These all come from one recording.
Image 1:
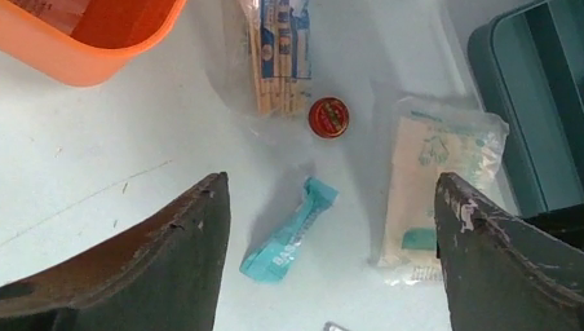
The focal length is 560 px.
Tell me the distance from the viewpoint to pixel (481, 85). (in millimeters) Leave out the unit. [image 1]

402

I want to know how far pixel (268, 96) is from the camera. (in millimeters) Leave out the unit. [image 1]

331

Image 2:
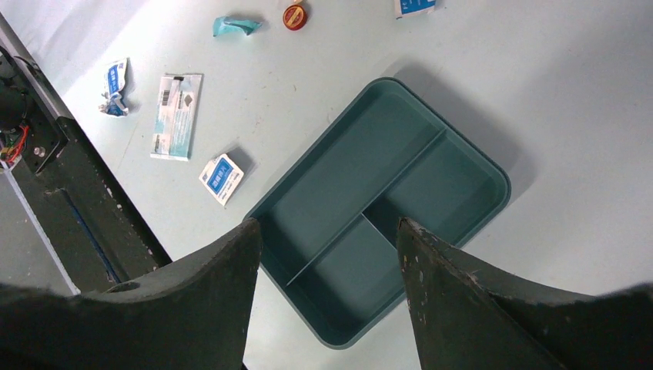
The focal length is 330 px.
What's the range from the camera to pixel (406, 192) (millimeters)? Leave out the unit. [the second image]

310

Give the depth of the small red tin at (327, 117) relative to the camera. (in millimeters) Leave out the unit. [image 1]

348

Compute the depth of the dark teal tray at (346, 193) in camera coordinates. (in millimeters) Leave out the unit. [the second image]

327

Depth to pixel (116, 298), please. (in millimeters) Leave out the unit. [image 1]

77

